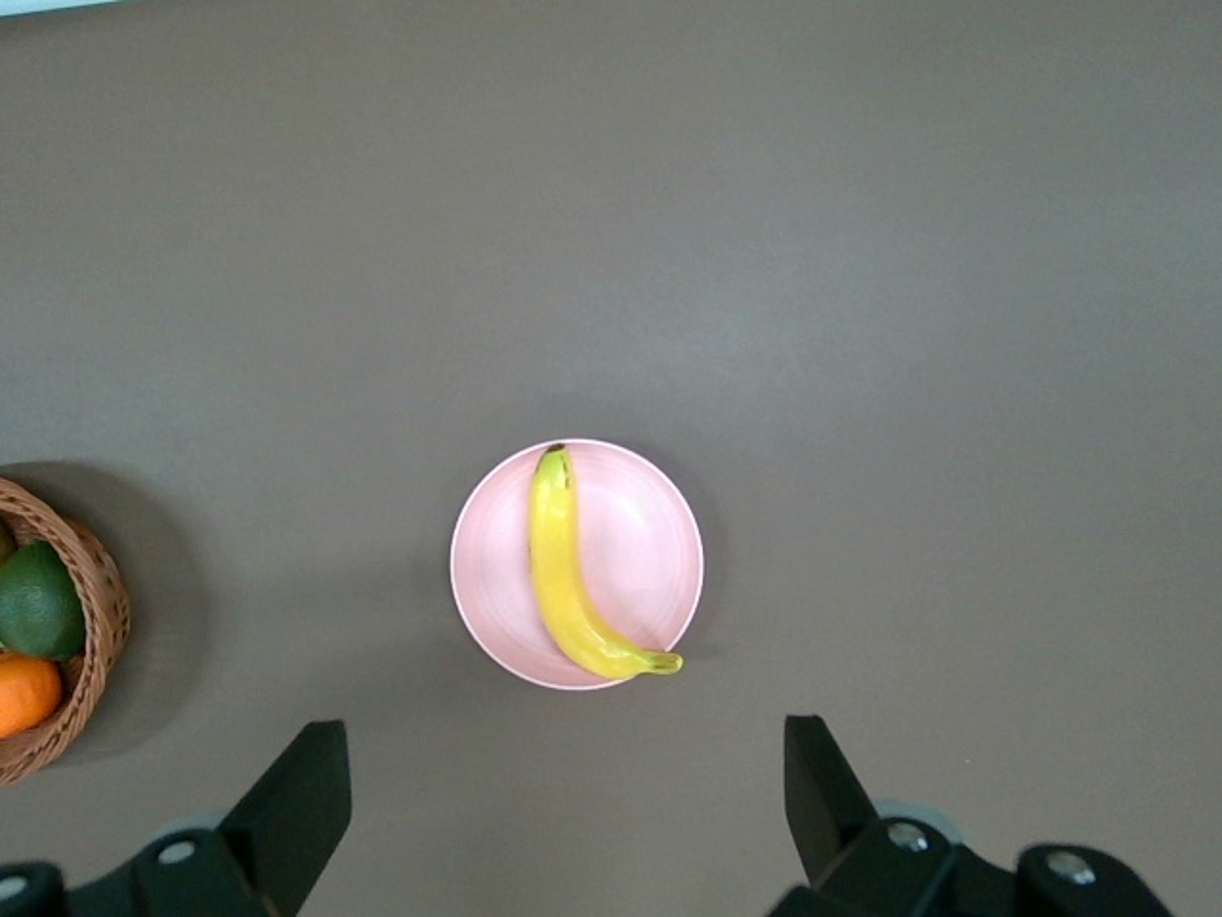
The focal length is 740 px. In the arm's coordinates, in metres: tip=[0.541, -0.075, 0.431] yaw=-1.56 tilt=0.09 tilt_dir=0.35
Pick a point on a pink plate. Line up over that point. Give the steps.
Pink plate: at (642, 554)
Spot straight below the gripper: (613, 519)
Offset right in the image ≈ 0.023 m
Offset up in the image ≈ -0.029 m
Image right, in the arm's axes = (cos(yaw), sin(yaw)) = (cos(-1.56), sin(-1.56)) = (0.011, -1.000)
Image up, in the arm's axes = (-sin(yaw), cos(yaw)) = (1.000, 0.011)
Move = offset right × image right + offset up × image up = 0.023 × (0.011, -1.000) + (-0.029) × (1.000, 0.011) = (-0.029, -0.023) m
Target = tip + move = (0.541, -0.075) + (-0.029, -0.023) = (0.512, -0.098) m
Length of the move = √((-0.029)² + (-0.023)²) = 0.037 m
Lined up to begin with (within 0.02 m)? 0.037 ≥ 0.02, so no
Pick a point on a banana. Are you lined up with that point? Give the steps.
Banana: at (575, 621)
Spot straight below the gripper: (613, 519)
Offset right in the image ≈ -0.029 m
Offset up in the image ≈ -0.074 m
Image right, in the arm's axes = (cos(yaw), sin(yaw)) = (cos(-1.56), sin(-1.56)) = (0.011, -1.000)
Image up, in the arm's axes = (-sin(yaw), cos(yaw)) = (1.000, 0.011)
Move = offset right × image right + offset up × image up = -0.029 × (0.011, -1.000) + (-0.074) × (1.000, 0.011) = (-0.074, 0.028) m
Target = tip + move = (0.541, -0.075) + (-0.074, 0.028) = (0.467, -0.047) m
Length of the move = √((-0.074)² + 0.028²) = 0.079 m
Lined up (within 0.02 m)? 0.079 ≥ 0.02, so no
